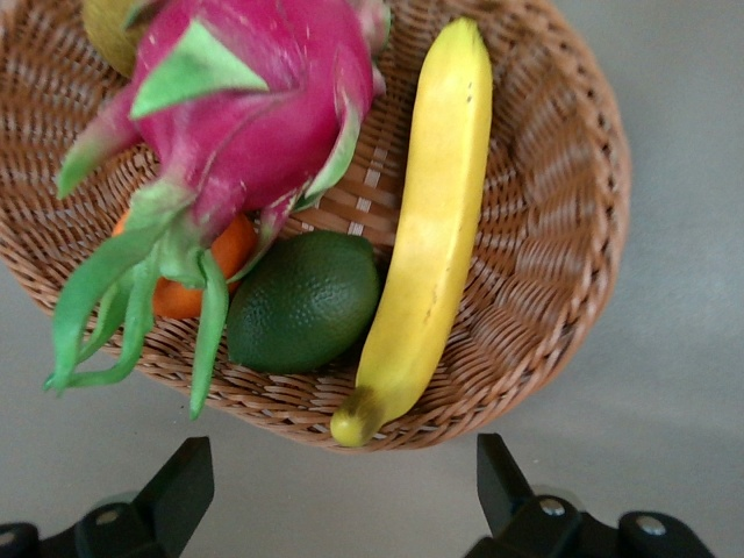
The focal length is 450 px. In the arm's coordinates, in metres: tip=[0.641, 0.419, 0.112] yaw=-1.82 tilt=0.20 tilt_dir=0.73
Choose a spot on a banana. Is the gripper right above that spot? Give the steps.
Banana: pixel (450, 124)
Spot straight below the gripper: (347, 440)
Offset right in the picture ≈ 0.039 m
Offset up in the picture ≈ 0.132 m
Picture right, in the arm's axes = (cos(yaw), sin(yaw)) = (cos(-1.82), sin(-1.82)) = (-0.247, -0.969)
Picture up, in the arm's axes = (-sin(yaw), cos(yaw)) = (0.969, -0.247)
Move = offset right · picture right + offset up · picture up = 0.039 · (-0.247, -0.969) + 0.132 · (0.969, -0.247) = (0.118, -0.070) m
Goal = tip + move = (0.641, 0.419) + (0.118, -0.070) = (0.759, 0.349) m
Distance to move = √(0.118² + (-0.070)²) = 0.137 m
Lined up (within 0.02 m)? 0.137 ≥ 0.02, so no
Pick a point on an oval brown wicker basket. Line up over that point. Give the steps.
Oval brown wicker basket: pixel (556, 188)
Spot straight below the gripper: (347, 440)
Offset right in the picture ≈ 0.090 m
Offset up in the picture ≈ 0.103 m
Picture right, in the arm's axes = (cos(yaw), sin(yaw)) = (cos(-1.82), sin(-1.82)) = (-0.247, -0.969)
Picture up, in the arm's axes = (-sin(yaw), cos(yaw)) = (0.969, -0.247)
Move = offset right · picture right + offset up · picture up = 0.090 · (-0.247, -0.969) + 0.103 · (0.969, -0.247) = (0.078, -0.113) m
Goal = tip + move = (0.641, 0.419) + (0.078, -0.113) = (0.719, 0.306) m
Distance to move = √(0.078² + (-0.113)²) = 0.137 m
Lined up already (within 0.02 m)? 0.137 ≥ 0.02, so no
